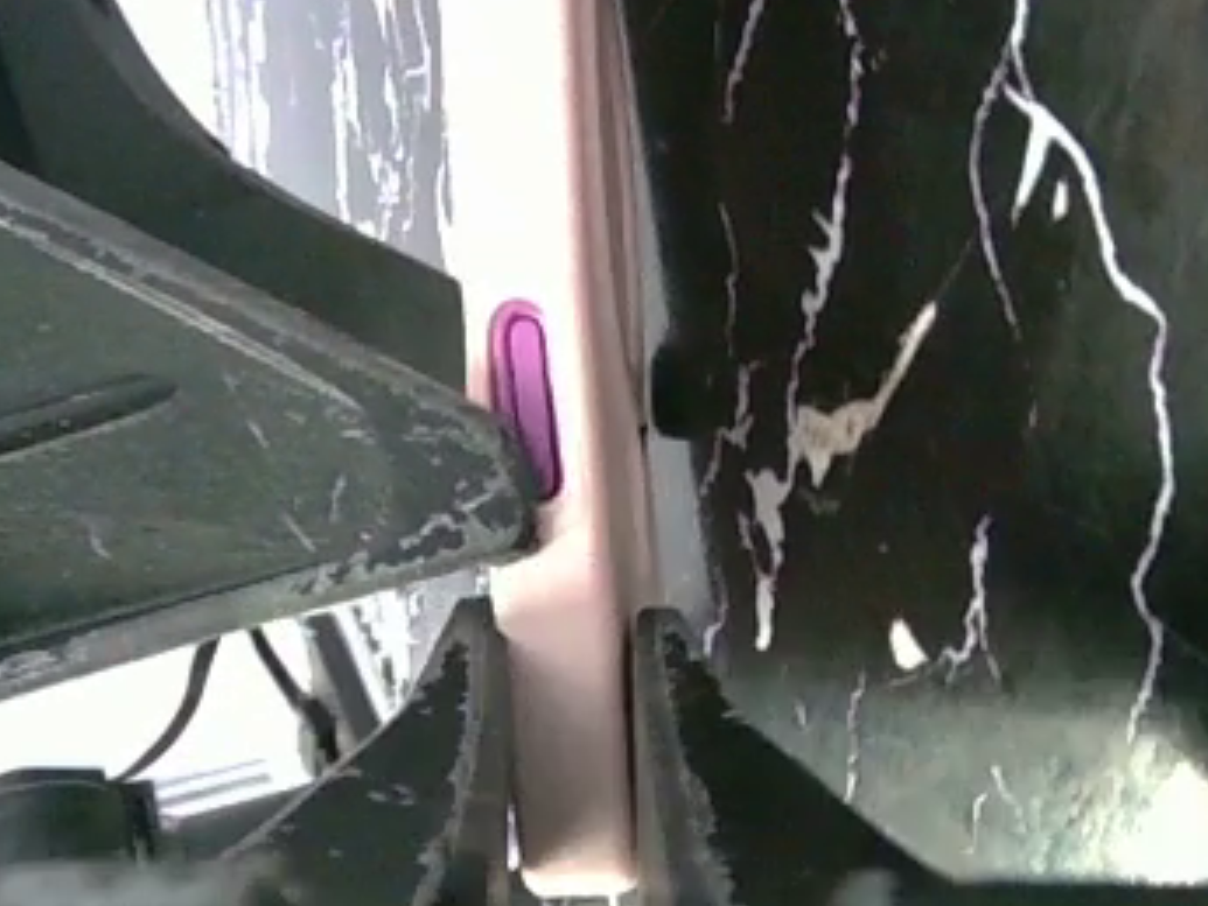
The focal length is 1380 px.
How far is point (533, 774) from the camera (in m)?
0.13
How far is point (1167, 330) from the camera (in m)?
0.11
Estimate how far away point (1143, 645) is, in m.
0.12
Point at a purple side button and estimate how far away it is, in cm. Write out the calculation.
Pixel: (526, 397)
Edge pixels: (510, 302), (533, 486)
Apparent size = √((533 - 510)² + (486 - 302)²) = 185 px
Actual size ≈ 1.7 cm
Depth = focal length × actual size / apparent size = 1380 × 1.7 / 185 = 12.7 cm
